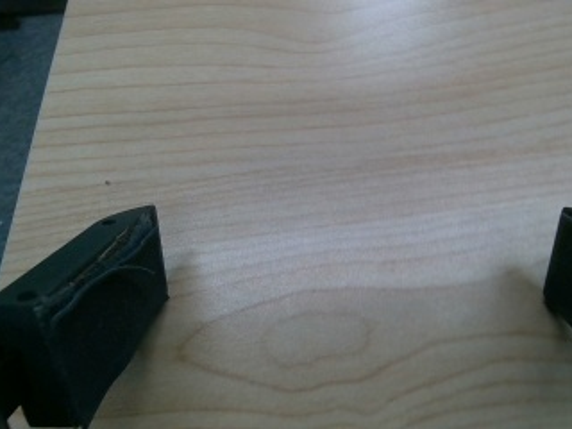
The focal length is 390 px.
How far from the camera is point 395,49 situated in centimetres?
12.8

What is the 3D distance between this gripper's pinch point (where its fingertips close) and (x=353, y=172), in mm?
14

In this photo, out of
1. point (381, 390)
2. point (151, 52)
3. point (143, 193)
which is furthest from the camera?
point (151, 52)

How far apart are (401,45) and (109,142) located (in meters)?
0.099

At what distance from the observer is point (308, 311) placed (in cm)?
9.6

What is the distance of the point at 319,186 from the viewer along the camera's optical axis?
11.0 centimetres

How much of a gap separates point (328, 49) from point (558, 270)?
96 millimetres

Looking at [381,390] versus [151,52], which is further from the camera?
[151,52]

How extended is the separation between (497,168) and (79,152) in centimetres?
12.3

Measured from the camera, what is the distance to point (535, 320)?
0.090m

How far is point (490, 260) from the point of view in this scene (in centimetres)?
9.7

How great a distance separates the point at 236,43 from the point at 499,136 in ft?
0.297

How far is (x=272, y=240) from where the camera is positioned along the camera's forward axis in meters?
0.105

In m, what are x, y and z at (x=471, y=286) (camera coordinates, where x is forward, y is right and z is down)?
(0.095, 0.047, 0.018)

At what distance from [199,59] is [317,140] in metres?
0.051

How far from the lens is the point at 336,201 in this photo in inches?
4.23

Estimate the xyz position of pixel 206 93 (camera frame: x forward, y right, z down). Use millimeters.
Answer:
(126, -25, -38)

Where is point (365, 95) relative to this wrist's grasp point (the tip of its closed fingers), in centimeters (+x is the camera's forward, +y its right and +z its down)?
(1.1, 0.7, -4.0)

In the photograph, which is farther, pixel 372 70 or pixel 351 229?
pixel 372 70

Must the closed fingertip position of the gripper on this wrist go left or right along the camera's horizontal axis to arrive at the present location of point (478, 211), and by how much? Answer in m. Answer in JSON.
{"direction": "right", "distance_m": 0.035}

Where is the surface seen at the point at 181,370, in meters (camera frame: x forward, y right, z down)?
(0.094, -0.025, 0.037)

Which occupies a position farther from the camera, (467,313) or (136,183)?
(136,183)

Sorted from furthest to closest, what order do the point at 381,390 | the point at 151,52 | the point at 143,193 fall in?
1. the point at 151,52
2. the point at 143,193
3. the point at 381,390

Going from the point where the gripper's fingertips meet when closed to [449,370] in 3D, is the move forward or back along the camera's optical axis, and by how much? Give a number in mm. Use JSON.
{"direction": "back", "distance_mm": 23}

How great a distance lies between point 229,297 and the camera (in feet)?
0.327

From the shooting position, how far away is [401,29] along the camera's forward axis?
0.131 m

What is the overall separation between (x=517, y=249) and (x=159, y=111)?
112 millimetres
